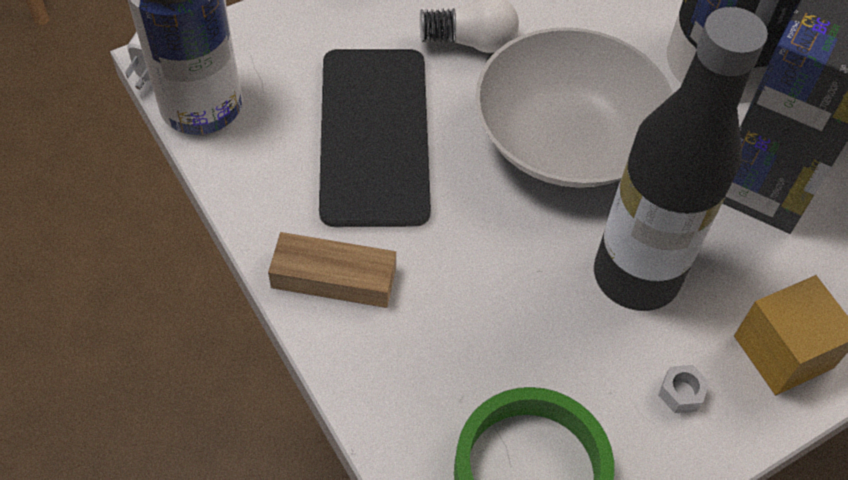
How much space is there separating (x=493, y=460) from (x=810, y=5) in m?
0.333

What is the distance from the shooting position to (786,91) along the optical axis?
2.048ft

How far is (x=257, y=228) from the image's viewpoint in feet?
2.318

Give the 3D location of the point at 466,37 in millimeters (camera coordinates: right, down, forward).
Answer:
(32, -152, 777)

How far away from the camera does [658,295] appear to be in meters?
0.665

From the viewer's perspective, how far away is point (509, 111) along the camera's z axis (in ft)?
2.481

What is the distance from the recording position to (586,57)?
76.7cm

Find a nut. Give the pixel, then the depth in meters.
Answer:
[686,377], 0.649 meters

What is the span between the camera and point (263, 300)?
67.6 centimetres

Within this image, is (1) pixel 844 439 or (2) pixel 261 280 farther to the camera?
(1) pixel 844 439

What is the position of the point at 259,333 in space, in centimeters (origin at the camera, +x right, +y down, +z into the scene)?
(-25.2, 14.3, 158.1)

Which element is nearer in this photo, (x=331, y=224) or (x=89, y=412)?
(x=331, y=224)

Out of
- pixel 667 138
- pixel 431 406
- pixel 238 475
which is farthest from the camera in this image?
pixel 238 475

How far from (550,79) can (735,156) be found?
23.3cm

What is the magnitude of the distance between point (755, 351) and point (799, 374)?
32mm

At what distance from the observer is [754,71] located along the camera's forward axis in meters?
0.751

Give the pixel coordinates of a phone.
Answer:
[374, 139]

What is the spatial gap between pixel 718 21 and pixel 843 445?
118.6cm

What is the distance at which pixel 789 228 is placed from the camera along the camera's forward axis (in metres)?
0.713
